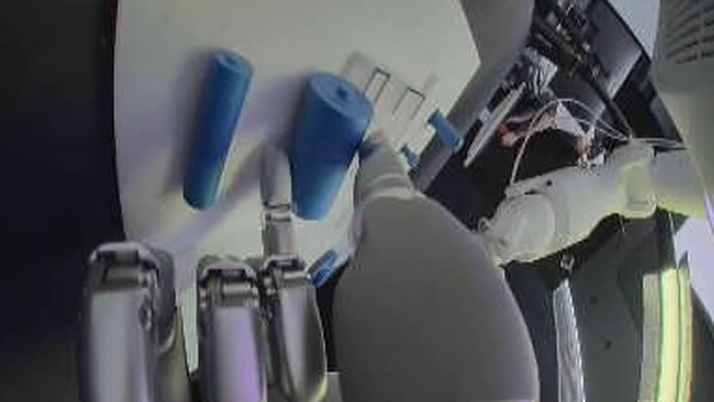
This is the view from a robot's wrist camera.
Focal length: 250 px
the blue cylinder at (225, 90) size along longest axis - 0.049 meters
